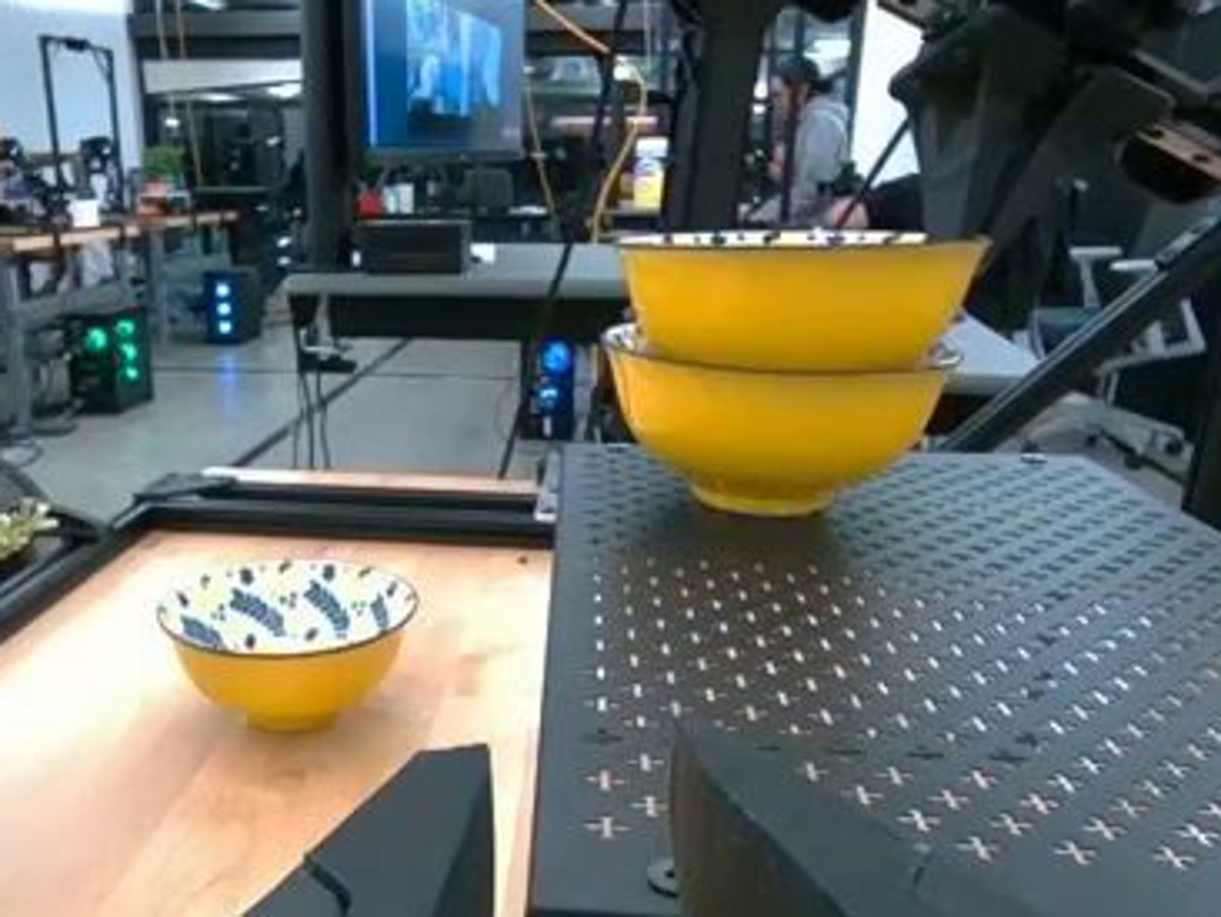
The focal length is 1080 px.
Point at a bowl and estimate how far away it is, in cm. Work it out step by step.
Position in the image: (285, 661)
Endpoints: (175, 645), (398, 645)
Size in the image = 398 − 175 = 223 px
Real size ≈ 9.8 cm
Distance from the camera = focal length × real size ÷ size in the image = 1080 × 9.8 ÷ 223 = 47.5 cm
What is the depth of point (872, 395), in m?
0.35
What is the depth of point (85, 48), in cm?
417.1
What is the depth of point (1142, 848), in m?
0.19
